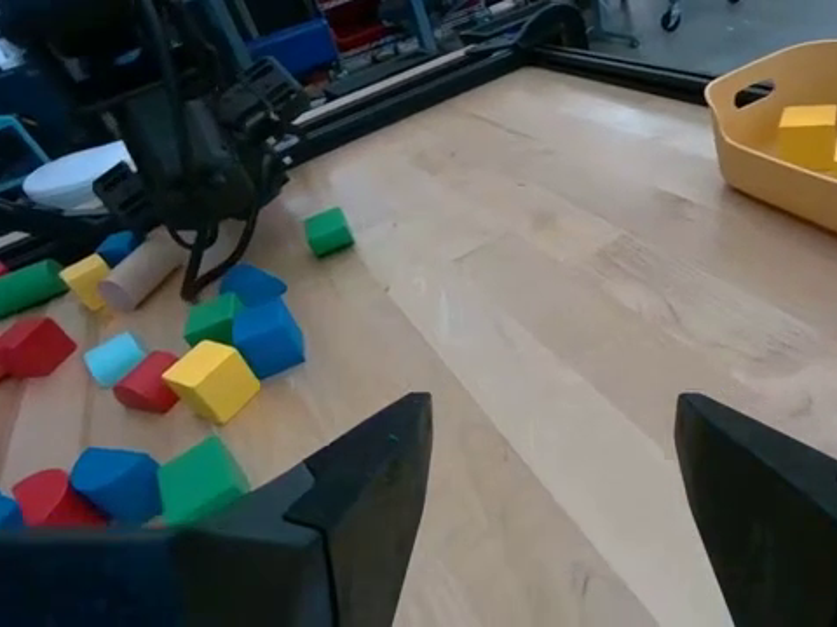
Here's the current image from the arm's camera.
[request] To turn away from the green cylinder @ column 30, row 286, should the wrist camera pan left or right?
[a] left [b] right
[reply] b
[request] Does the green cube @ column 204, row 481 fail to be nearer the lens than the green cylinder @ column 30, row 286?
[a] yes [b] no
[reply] b
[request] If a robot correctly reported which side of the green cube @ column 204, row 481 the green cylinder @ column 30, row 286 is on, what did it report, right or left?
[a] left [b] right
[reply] a
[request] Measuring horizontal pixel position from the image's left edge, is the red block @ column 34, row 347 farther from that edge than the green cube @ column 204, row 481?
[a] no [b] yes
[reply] a
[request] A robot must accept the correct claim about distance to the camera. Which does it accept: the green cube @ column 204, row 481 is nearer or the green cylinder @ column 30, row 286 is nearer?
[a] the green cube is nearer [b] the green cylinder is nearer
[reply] a
